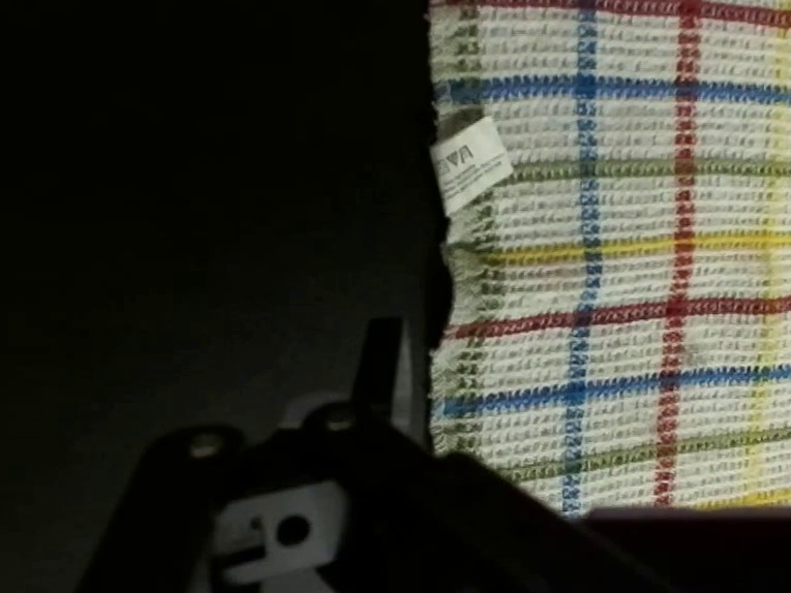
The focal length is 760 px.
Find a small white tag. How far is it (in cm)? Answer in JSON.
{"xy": [474, 166], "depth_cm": 25.0}
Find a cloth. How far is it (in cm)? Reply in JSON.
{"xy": [744, 91], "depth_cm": 29.0}
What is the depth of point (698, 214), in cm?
29.1
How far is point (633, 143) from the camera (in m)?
0.276
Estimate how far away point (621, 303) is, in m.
0.283
